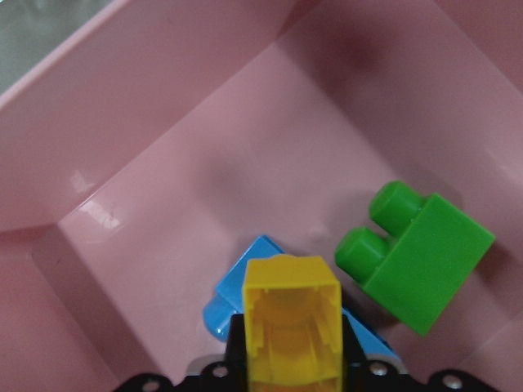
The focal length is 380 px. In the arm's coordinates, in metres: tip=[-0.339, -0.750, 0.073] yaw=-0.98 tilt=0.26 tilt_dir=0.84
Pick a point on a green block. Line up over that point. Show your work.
Green block: pixel (413, 269)
Spot straight below the gripper: (293, 333)
Error right in the image ≈ 0.064 m
Error up in the image ≈ 0.023 m
Image right, in the arm's axes = (cos(yaw), sin(yaw)) = (cos(-0.98), sin(-0.98)) = (0.557, -0.830)
Image up, in the arm's axes = (-sin(yaw), cos(yaw)) = (0.830, 0.557)
Move = error right × image right + error up × image up = 0.064 × (0.557, -0.830) + 0.023 × (0.830, 0.557) = (0.055, -0.040) m
Target = tip + move = (-0.339, -0.750) + (0.055, -0.040) = (-0.284, -0.790) m
Length of the move = √(0.055² + (-0.040)²) = 0.068 m
Already lined up (within 0.02 m)? 0.068 ≥ 0.02, so no
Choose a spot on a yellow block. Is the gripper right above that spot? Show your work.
Yellow block: pixel (291, 293)
Spot straight below the gripper: (293, 333)
Error right in the image ≈ 0.001 m
Error up in the image ≈ 0.019 m
Image right, in the arm's axes = (cos(yaw), sin(yaw)) = (cos(-0.98), sin(-0.98)) = (0.557, -0.830)
Image up, in the arm's axes = (-sin(yaw), cos(yaw)) = (0.830, 0.557)
Move = error right × image right + error up × image up = 0.001 × (0.557, -0.830) + 0.019 × (0.830, 0.557) = (0.016, 0.010) m
Target = tip + move = (-0.339, -0.750) + (0.016, 0.010) = (-0.323, -0.740) m
Length of the move = √(0.016² + 0.010²) = 0.019 m
Lined up (within 0.02 m)? 0.019 < 0.02, so yes
